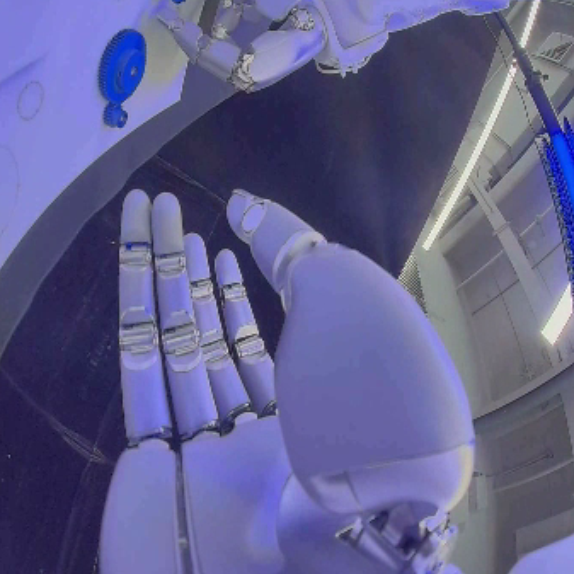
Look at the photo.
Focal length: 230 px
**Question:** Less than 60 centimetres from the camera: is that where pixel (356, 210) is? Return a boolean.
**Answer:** False

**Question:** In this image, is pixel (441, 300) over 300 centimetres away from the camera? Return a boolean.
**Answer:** False

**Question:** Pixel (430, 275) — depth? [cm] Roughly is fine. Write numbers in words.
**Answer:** One hundred ninety centimetres

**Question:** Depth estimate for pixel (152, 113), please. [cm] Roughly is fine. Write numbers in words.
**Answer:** Twenty-five centimetres

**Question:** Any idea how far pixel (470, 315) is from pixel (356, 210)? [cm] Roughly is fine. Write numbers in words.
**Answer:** Two hundred twenty-three centimetres

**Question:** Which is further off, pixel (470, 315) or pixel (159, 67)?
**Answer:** Pixel (470, 315)

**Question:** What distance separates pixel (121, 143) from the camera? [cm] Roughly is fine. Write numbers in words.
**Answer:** Twenty-two centimetres

